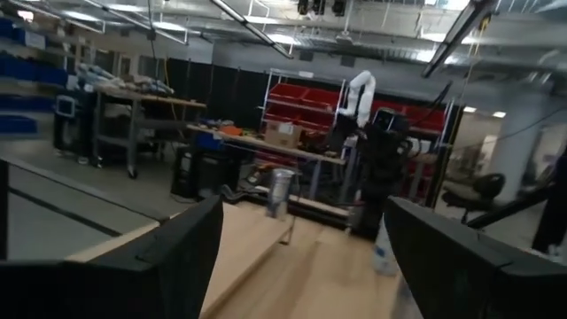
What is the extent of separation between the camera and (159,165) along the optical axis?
4.118 metres

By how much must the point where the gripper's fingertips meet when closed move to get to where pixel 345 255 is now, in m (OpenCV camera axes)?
(0.122, 0.185, 0.516)

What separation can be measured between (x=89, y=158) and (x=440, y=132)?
14.647ft

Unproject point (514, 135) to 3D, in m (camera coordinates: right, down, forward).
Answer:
(3.037, -0.360, 3.762)

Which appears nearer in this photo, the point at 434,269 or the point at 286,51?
the point at 434,269

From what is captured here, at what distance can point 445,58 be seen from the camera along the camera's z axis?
3877mm

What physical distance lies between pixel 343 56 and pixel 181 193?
10.620ft

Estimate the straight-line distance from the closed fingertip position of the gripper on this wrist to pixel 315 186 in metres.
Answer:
3.274

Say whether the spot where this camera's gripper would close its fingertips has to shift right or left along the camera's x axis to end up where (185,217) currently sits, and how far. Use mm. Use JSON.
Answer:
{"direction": "left", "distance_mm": 38}

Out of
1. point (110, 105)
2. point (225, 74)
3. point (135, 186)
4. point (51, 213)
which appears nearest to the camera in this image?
point (51, 213)

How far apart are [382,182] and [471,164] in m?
4.031

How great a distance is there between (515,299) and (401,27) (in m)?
4.494

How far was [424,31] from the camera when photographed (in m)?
3.791

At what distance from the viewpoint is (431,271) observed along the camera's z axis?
8.5cm

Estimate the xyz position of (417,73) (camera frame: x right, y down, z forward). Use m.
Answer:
(2.034, -1.357, 4.382)

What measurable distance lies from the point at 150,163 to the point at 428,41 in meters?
4.244

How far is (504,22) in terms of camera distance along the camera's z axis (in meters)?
3.480

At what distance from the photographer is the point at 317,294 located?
0.462 m

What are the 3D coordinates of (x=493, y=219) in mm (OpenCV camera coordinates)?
(484, 133, 661)

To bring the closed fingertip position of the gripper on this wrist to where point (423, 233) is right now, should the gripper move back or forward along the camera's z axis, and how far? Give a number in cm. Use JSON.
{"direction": "back", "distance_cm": 2.2}

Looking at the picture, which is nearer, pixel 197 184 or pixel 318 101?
pixel 197 184

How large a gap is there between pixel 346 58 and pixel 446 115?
5.771 ft

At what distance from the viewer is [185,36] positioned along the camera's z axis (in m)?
4.802

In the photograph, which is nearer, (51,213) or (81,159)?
(51,213)

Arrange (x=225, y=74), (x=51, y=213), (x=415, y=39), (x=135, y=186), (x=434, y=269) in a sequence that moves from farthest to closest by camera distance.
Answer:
(x=225, y=74) → (x=415, y=39) → (x=135, y=186) → (x=51, y=213) → (x=434, y=269)

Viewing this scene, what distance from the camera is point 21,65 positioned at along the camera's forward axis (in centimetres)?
420.5

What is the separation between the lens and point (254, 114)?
447.6cm
